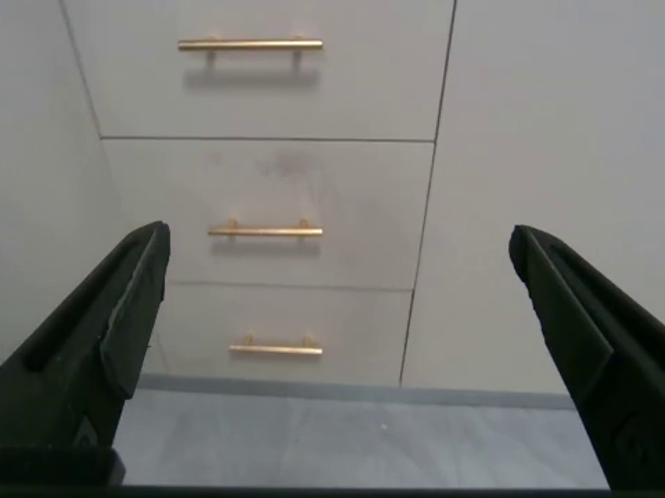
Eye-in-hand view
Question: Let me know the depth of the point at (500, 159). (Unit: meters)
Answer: 0.565 m

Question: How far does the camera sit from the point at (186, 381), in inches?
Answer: 34.5 in

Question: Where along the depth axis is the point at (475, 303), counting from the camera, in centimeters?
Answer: 70.6 cm

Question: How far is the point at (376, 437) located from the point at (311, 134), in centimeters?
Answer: 54.2 cm

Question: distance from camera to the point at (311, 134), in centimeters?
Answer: 54.2 cm

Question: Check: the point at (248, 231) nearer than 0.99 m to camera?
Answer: Yes

